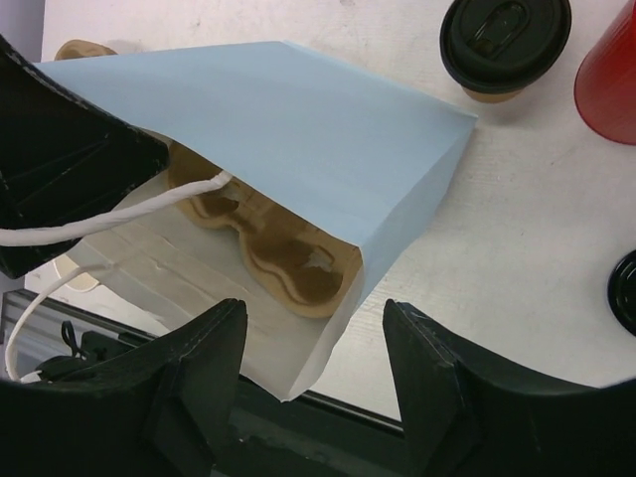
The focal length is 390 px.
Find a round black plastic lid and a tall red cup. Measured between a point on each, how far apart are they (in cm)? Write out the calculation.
Round black plastic lid: pixel (506, 47), depth: about 27.6 cm
Tall red cup: pixel (611, 80), depth: about 27.4 cm
Offset across the image: about 7.8 cm
Depth offset = 27.6 - 27.4 = 0.2 cm
Total distance = sqrt(offset across the image^2 + depth offset^2) = sqrt(7.8^2 + 0.2^2) = 7.8 cm
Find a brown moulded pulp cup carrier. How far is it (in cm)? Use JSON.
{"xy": [289, 258], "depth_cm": 27.5}
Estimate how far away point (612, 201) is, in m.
0.343
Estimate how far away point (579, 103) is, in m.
0.341
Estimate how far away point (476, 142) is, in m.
0.381
